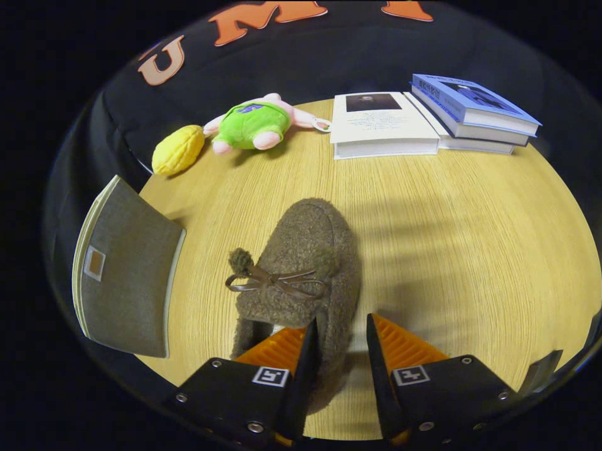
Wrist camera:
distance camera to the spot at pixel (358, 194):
0.254 meters
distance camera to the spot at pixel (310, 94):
0.538 meters
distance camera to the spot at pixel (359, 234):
0.222 meters
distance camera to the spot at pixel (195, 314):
0.235 meters
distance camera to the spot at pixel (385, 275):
0.185 meters
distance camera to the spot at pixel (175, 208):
0.406 meters
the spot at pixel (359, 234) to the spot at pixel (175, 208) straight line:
0.405 meters
